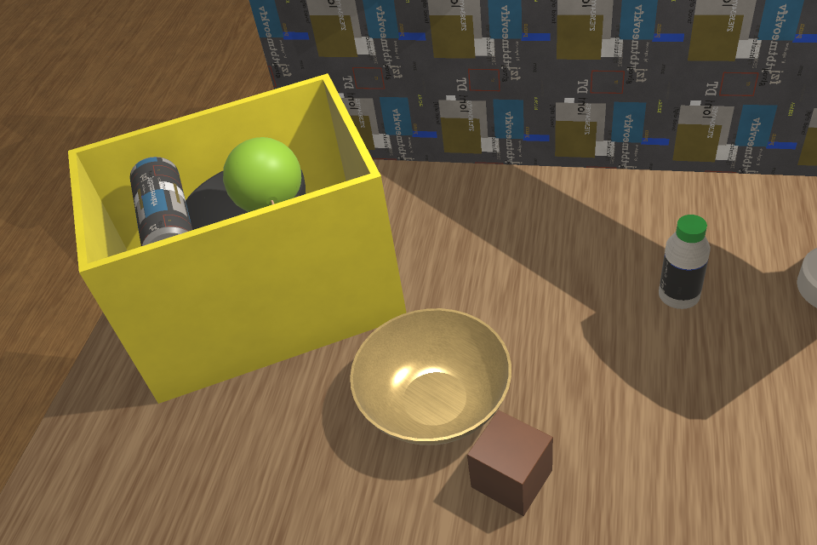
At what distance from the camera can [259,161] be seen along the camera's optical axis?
84.8cm

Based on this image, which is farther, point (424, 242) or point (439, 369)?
point (424, 242)

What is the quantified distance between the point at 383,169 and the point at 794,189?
0.538 m

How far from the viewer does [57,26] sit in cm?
339.9

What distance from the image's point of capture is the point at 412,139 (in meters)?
1.584

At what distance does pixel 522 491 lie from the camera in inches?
29.82

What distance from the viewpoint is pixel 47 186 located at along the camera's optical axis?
8.800 ft

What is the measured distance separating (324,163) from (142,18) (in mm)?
2688

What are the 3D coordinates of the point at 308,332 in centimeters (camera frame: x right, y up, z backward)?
(-11.3, -6.8, -93.8)

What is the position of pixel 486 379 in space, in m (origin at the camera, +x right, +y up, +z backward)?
(0.083, -0.114, -0.886)

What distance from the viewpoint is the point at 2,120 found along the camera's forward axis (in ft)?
9.760

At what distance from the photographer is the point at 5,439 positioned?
2.017 meters

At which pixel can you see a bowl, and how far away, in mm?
(431, 375), 912 mm

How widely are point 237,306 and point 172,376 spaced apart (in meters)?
0.120

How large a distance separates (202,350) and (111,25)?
9.381 ft

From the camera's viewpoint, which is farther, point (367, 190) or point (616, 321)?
point (616, 321)

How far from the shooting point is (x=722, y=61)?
4.385 ft

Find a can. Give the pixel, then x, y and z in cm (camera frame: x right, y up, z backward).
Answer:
(158, 200), at (-25.7, 7.4, -85.2)

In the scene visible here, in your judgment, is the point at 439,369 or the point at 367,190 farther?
the point at 439,369
